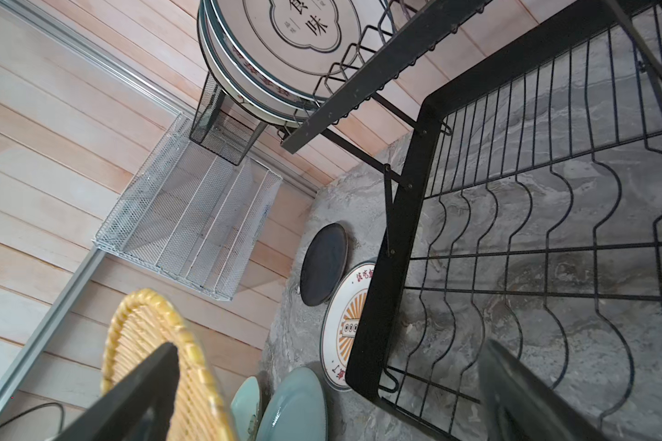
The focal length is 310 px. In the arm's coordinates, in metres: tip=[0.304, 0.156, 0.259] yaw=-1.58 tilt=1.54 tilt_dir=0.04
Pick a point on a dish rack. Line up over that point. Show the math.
Dish rack: at (560, 217)
Where the gripper would land: below the image
Offset right in the image ≈ 0.066 m
Offset up in the image ≈ 0.186 m
Image right, in the arm's axes = (cos(yaw), sin(yaw)) = (cos(-1.58), sin(-1.58)) = (-0.009, -1.000)
Image up, in the arm's axes = (-sin(yaw), cos(yaw)) = (1.000, -0.009)
Move = offset right × image right + offset up × image up = 0.066 × (-0.009, -1.000) + 0.186 × (1.000, -0.009) = (0.185, -0.068) m
Target = tip + move = (0.304, 0.156) + (0.185, -0.068) = (0.489, 0.088) m
Distance to move = √(0.185² + (-0.068)²) = 0.197 m
Lined up to begin with (within 0.02 m)? 0.197 ≥ 0.02, so no
